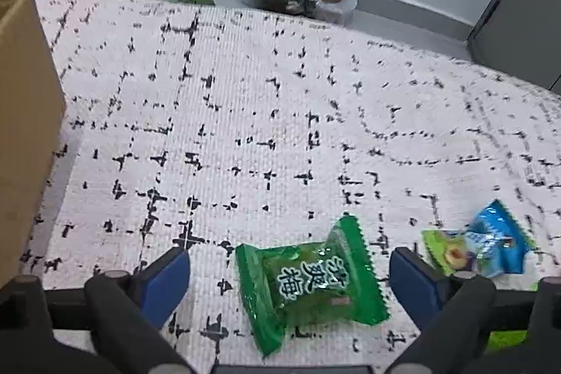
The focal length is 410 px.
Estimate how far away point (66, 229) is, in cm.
18.1
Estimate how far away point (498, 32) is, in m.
1.217
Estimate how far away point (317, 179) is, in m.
0.230
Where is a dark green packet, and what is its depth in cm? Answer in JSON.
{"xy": [319, 282], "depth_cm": 16.4}
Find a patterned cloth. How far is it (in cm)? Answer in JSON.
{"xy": [214, 129], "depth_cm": 23.6}
